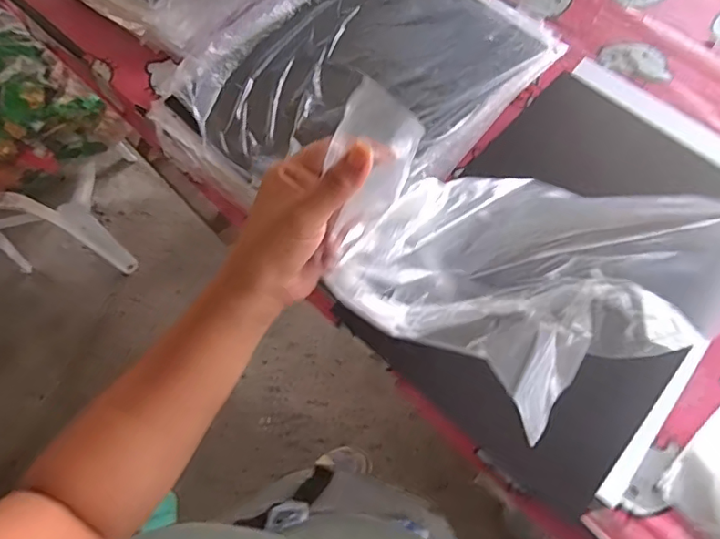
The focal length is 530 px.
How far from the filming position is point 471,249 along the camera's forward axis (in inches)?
16.16

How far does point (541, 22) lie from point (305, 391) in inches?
39.45

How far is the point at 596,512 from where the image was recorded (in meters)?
0.449

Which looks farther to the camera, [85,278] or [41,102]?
[85,278]

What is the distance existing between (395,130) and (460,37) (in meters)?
0.380

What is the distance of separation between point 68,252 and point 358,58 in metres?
1.247

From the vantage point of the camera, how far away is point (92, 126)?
1.171 meters

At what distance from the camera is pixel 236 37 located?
60.0cm

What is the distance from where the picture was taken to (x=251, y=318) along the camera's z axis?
0.335 m

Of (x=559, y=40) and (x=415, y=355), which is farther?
(x=559, y=40)

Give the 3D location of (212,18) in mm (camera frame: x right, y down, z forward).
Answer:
(-179, -306, 624)

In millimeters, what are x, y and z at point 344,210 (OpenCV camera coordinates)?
(-9, -36, 319)

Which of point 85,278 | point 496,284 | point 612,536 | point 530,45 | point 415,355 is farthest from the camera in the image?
point 85,278

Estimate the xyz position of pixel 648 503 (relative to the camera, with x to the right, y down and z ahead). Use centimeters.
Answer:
(23.8, 19.1, 44.8)

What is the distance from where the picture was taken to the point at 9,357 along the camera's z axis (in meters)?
1.499

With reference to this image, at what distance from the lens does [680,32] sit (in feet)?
2.145

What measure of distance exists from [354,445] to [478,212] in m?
0.987

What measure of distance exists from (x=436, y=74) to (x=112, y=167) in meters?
1.300

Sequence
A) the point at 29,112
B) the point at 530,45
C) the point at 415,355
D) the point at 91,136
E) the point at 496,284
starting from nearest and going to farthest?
the point at 496,284
the point at 415,355
the point at 530,45
the point at 29,112
the point at 91,136

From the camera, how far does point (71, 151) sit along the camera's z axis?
1.135 metres

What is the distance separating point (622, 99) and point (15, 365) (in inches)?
63.94

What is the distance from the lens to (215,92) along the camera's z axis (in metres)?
0.575
